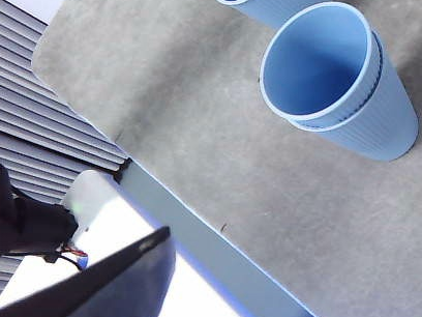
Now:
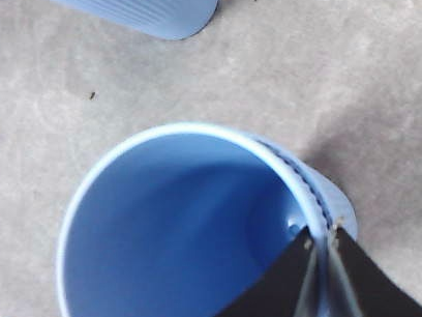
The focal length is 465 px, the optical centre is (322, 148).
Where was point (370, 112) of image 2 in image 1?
[420, 63]
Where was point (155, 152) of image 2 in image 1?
[296, 38]
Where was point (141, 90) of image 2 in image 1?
hidden
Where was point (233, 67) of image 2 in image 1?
hidden
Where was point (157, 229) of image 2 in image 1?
[294, 88]
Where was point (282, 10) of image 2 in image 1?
[370, 17]
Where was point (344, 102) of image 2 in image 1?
[405, 60]
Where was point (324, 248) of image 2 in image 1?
on the gripper
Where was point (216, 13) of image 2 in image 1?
hidden
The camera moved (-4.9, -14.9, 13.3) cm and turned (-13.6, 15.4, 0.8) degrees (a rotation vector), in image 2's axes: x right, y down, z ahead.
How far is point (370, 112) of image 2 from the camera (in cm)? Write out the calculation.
Match in image 1: (420, 63)
Lens distortion: small
Without the rotation = (420, 63) rotated by (13.6, -15.4, -0.8) degrees = (293, -57)
Parallax in y = -57 − 112 = -169 px
Pixels from centre = -57 − 148 = -205 px
Depth = (focal length × move down − pixels from centre × move ahead) ÷ parallax = (465 × (-14.9) − (-205) × 13.3) ÷ (-169) = (-6928.5 − (-2726.5)) ÷ (-169) = -4202 ÷ (-169) = 24.9 cm
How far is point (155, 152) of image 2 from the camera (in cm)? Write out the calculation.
Match in image 1: (296, 38)
Lens distortion: small
Without the rotation = (296, 38) rotated by (13.6, -15.4, -0.8) degrees = (153, -98)
Parallax in y = -98 − 152 = -250 px
Pixels from centre = -98 − 148 = -246 px
Depth = (focal length × move down − pixels from centre × move ahead) ÷ parallax = (465 × (-14.9) − (-246) × 13.3) ÷ (-250) = (-6928.5 − (-3271.8)) ÷ (-250) = -3656.7 ÷ (-250) = 14.6 cm
